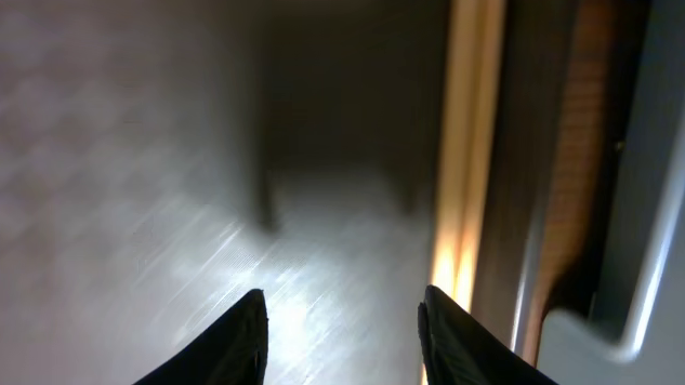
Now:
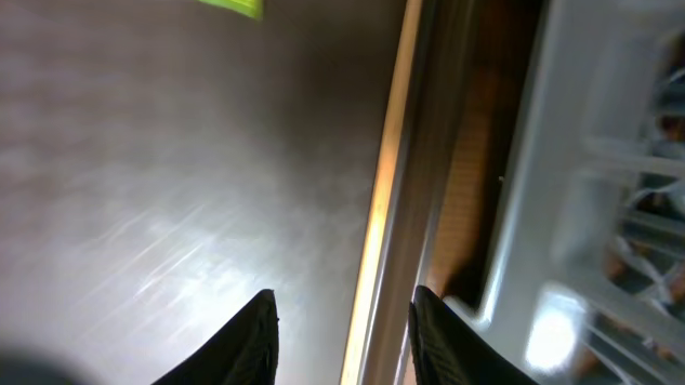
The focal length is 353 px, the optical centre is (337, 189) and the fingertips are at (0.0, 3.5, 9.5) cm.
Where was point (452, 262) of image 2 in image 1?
[558, 262]
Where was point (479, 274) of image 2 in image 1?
[595, 273]
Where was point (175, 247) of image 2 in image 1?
[207, 290]
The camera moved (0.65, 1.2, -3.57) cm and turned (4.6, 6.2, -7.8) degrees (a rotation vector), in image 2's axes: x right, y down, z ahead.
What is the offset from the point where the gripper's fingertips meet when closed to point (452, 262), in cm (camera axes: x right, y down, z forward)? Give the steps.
Match in image 1: (558, 262)
Lens distortion: small
With the camera's turn undone = (558, 262) rotated by (-4.6, -6.2, 7.8) degrees = (499, 313)
Shift in y = 313 - 262 = 51 px
Pixels from centre = 313 - 189 = 124 px
Depth = (focal length * move down - pixels from centre * move ahead) / shift = (353 * 1.2 - 124 * (-3.57)) / 51 = (423.6 - (-442.68)) / 51 = 866.28 / 51 = 17.0 cm
Right of the camera = (x - centre x) * depth / focal length = (452 - 337) * 17.0 / 353 = 5.5 cm
Down from the camera = (y - centre y) * depth / focal length = (262 - 189) * 17.0 / 353 = 3.5 cm
Offset = (right, down, depth) - fingertips = (5.5, 3.5, 17.0) - (0.0, 3.5, 9.5) = (5.5, 0.0, 7.5) cm
Between the fingers? no
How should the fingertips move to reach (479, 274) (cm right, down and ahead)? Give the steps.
Match in image 1: (595, 273)
Lens distortion: small
With the camera's turn undone = (595, 273) rotated by (-4.6, -6.2, 7.8) degrees = (531, 327)
Shift in y = 327 - 274 = 53 px
Pixels from centre = 327 - 189 = 138 px
Depth = (focal length * move down - pixels from centre * move ahead) / shift = (353 * 1.2 - 138 * (-3.57)) / 53 = (423.6 - (-492.66)) / 53 = 916.26 / 53 = 17.3 cm
Right of the camera = (x - centre x) * depth / focal length = (479 - 337) * 17.3 / 353 = 7.0 cm
Down from the camera = (y - centre y) * depth / focal length = (274 - 189) * 17.3 / 353 = 4.2 cm
Offset = (right, down, depth) - fingertips = (7.0, 4.2, 17.3) - (0.0, 3.5, 9.5) = (7.0, 0.7, 7.8) cm
Between the fingers? no
